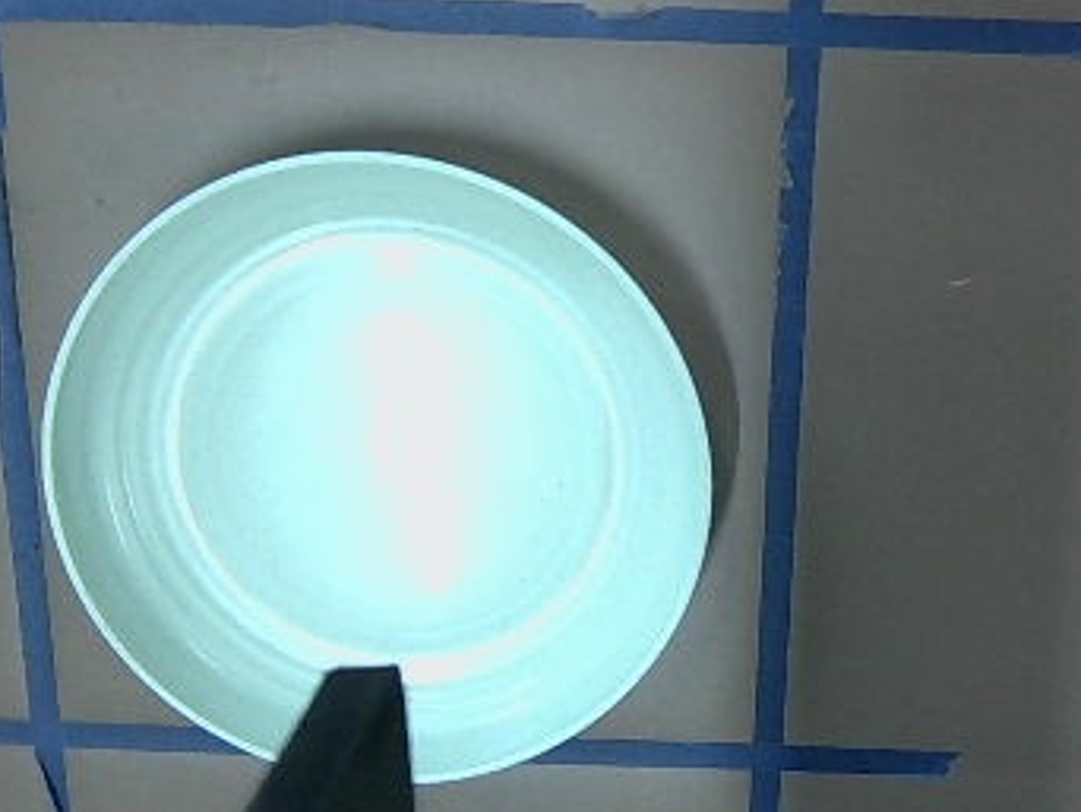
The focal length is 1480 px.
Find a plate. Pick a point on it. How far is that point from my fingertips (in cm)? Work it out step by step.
Where the fingertips would meet: at (848, 703), depth ≈ 15.9 cm
Plate: at (371, 415), depth ≈ 45.1 cm
Forward = object depth − fingertip depth = 45.1 − 15.9 = 29.2 cm
Right of the fingertips ≈ -12.5 cm
Down from the fingertips ≈ -1.7 cm
Distance = √(forward² + right² + down²) = √(29.2² + (-12.5)² + (-1.7)²) = 31.8 cm
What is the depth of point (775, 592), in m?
0.475
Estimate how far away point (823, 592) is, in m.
0.474
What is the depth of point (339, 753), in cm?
12.4
